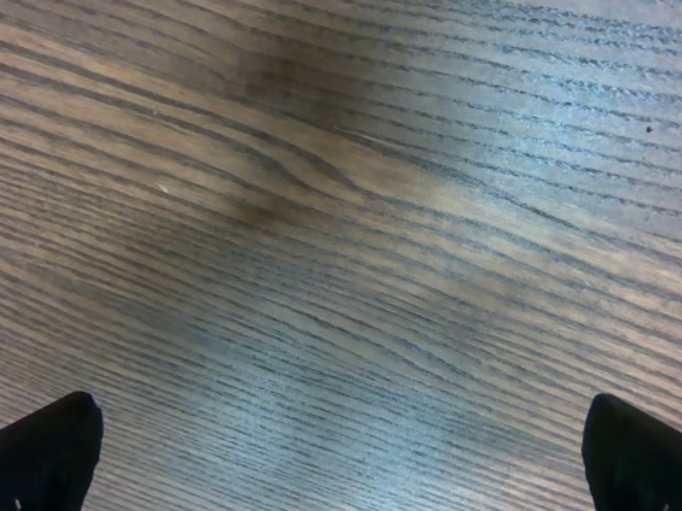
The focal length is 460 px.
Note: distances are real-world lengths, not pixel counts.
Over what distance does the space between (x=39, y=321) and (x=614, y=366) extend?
0.623 feet

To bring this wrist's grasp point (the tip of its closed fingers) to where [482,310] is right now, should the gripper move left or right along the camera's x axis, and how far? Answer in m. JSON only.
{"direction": "right", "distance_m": 0.045}

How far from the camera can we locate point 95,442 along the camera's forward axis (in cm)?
9.2

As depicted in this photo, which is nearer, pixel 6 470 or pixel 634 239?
pixel 6 470

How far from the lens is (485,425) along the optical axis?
15.0 centimetres

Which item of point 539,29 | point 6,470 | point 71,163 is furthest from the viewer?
point 71,163

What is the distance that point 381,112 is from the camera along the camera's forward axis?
13.1 centimetres

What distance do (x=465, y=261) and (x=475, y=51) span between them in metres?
0.06

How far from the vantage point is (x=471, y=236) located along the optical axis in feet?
0.45

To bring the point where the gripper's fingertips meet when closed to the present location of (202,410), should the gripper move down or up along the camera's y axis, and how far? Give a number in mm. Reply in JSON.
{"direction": "down", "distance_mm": 20}

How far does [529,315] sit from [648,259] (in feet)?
0.12

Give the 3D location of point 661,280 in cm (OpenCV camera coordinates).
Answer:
(9.4, 0.7, 13.4)

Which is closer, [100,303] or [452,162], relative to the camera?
[452,162]

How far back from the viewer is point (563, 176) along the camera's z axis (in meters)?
0.13

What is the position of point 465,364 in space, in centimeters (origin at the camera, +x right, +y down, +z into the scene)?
(3.9, 3.4, 14.6)

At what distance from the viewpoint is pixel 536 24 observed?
0.401 ft

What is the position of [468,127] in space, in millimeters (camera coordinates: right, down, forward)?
(36, -36, 130)

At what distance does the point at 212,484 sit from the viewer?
166 millimetres

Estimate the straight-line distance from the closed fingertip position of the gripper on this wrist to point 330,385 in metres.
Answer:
0.06

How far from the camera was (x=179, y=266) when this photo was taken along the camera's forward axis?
14.8cm

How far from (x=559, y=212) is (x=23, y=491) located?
5.41 inches

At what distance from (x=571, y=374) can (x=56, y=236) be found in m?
0.17

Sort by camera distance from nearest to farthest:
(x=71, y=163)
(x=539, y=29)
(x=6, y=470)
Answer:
(x=6, y=470) → (x=539, y=29) → (x=71, y=163)

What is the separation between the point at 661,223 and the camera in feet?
0.43

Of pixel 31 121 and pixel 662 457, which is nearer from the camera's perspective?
pixel 662 457

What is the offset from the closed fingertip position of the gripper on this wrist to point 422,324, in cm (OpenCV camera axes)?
(2.7, -1.3, 4.9)

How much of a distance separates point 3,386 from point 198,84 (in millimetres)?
132
